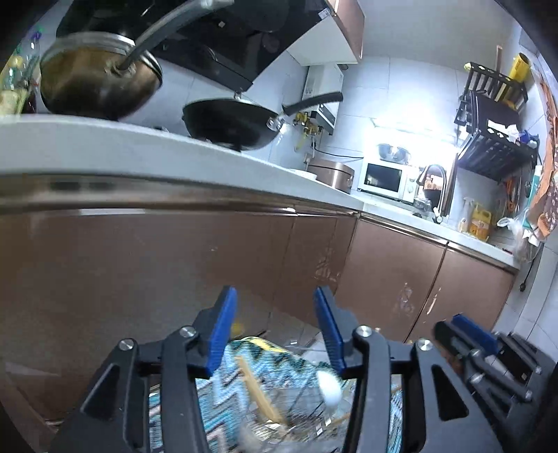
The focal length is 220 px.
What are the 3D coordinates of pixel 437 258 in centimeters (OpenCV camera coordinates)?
(70.6, 10.4, 73.6)

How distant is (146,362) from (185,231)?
7.62 inches

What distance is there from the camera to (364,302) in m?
0.943

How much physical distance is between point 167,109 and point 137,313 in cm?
73.7

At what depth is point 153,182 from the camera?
7.36 inches

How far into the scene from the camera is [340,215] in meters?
0.714

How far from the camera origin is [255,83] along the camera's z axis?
90.2 centimetres

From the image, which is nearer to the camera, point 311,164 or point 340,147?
point 311,164

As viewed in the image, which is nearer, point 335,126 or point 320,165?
point 320,165

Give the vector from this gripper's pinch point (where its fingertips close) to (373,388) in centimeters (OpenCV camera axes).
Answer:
(3.3, 1.7, -7.8)

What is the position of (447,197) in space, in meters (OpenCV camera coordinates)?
(1.119, -0.243, 1.054)

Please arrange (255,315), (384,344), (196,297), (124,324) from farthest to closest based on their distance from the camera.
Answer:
(255,315)
(196,297)
(124,324)
(384,344)

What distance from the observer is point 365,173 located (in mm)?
1400

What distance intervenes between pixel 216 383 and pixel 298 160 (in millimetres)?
1387

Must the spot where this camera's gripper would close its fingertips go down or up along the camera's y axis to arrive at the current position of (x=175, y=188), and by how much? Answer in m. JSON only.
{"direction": "up", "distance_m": 0.085}

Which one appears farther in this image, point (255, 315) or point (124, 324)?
point (255, 315)

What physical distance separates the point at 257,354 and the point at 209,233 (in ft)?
0.822

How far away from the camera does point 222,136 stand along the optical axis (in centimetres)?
53.2

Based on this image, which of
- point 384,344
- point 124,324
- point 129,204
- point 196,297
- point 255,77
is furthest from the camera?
point 255,77

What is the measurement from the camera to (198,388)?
25.1 centimetres

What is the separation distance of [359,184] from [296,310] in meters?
1.121

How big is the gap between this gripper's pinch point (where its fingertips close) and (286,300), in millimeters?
454

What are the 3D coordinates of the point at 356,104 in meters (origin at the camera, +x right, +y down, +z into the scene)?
(0.638, -1.037, 1.390)

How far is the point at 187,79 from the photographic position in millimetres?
624

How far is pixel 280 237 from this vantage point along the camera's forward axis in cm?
42.8

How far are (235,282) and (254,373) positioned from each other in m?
0.168

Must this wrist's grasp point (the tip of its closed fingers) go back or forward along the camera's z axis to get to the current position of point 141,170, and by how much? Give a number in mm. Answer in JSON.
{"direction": "forward", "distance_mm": 37}
